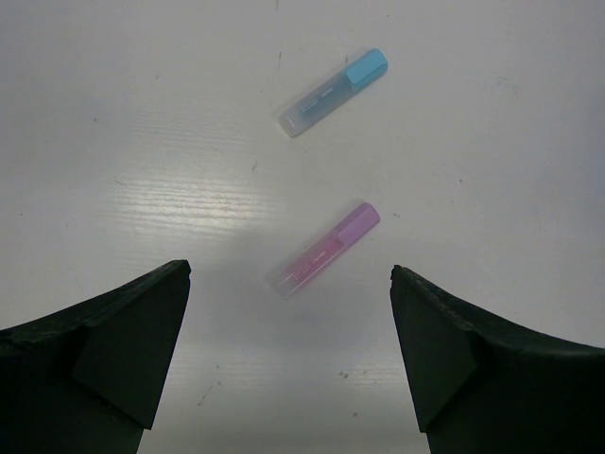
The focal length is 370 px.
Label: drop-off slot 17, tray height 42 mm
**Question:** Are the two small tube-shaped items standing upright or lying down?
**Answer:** Lying down

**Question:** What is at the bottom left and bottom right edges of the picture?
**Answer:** Black gripper fingers

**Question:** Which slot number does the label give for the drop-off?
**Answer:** Slot 17

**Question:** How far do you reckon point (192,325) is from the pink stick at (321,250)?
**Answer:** around 133 millimetres

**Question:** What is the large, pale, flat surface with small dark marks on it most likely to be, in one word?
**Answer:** Table

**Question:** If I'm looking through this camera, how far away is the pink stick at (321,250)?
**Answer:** around 337 millimetres

